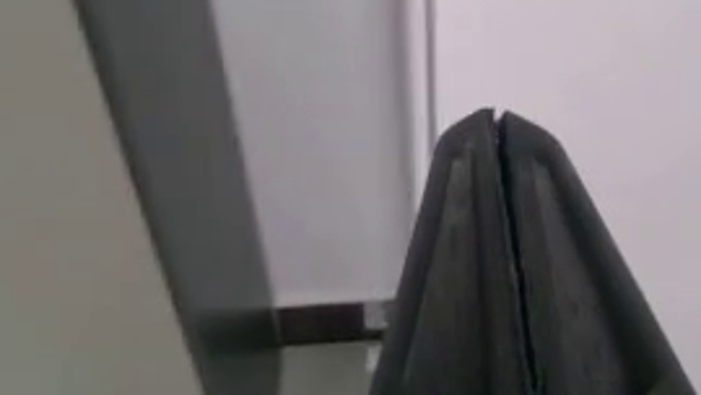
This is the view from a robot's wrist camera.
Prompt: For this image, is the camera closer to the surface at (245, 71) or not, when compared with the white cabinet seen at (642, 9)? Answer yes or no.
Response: no

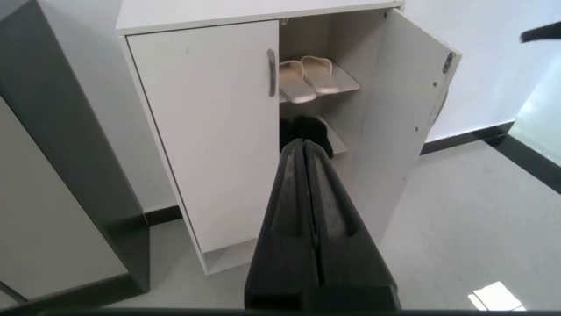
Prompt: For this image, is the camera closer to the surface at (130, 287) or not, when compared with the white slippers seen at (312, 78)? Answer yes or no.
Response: no

